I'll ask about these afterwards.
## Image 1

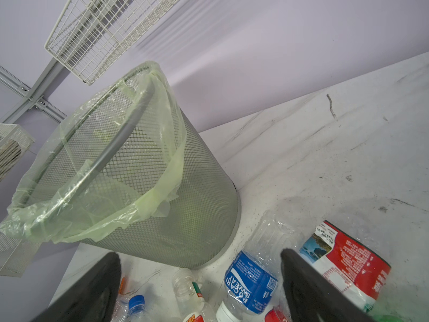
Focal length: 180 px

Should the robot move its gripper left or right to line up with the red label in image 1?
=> Right
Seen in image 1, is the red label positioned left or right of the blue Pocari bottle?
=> Right
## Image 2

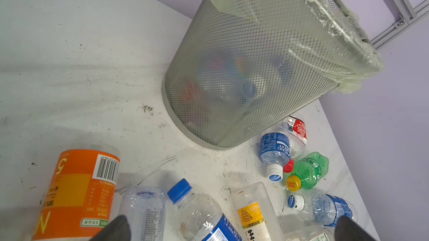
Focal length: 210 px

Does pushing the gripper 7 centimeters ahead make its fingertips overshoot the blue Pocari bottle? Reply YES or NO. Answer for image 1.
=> NO
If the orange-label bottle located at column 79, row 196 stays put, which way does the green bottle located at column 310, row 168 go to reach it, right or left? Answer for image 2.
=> Left
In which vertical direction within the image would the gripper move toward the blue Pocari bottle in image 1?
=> Down
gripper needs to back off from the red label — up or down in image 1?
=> Up
